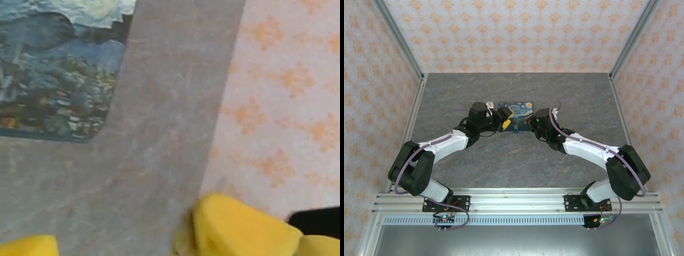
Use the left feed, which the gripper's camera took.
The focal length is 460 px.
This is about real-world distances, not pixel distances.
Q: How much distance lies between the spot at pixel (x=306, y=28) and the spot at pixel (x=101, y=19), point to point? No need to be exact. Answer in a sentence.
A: The distance of the spot at pixel (x=306, y=28) from the spot at pixel (x=101, y=19) is about 23 in.
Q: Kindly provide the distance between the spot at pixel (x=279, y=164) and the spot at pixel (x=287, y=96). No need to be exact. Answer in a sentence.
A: The distance from the spot at pixel (x=279, y=164) to the spot at pixel (x=287, y=96) is 4 in.
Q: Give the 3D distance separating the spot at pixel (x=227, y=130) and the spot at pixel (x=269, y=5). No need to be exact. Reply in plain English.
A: Straight-line distance, the spot at pixel (x=227, y=130) to the spot at pixel (x=269, y=5): 9 in.
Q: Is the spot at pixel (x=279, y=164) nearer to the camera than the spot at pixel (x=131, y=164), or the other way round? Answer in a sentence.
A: Of the spot at pixel (x=131, y=164) and the spot at pixel (x=279, y=164), the one in front from the camera's view is the spot at pixel (x=131, y=164).
